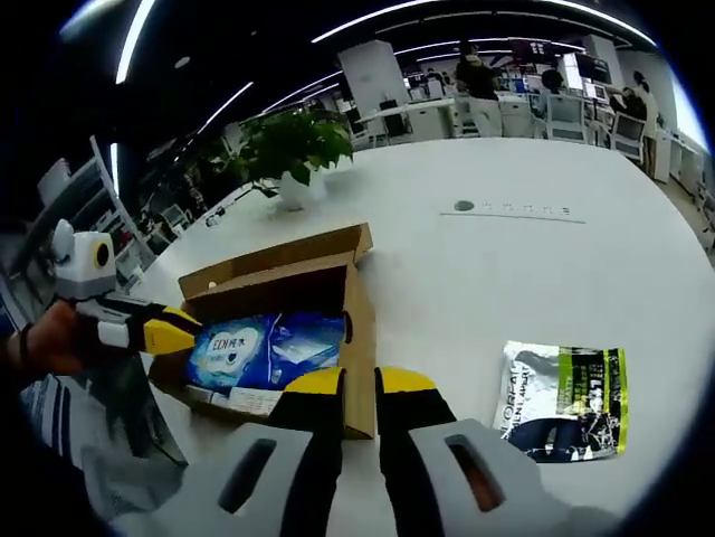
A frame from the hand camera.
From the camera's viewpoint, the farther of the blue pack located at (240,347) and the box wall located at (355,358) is the blue pack.
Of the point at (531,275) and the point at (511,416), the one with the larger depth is the point at (531,275).
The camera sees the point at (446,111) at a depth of 2514 mm.
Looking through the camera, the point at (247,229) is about 714 mm away.
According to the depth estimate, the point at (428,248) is 355 mm from the camera.
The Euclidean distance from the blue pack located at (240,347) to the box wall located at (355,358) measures 175 mm.
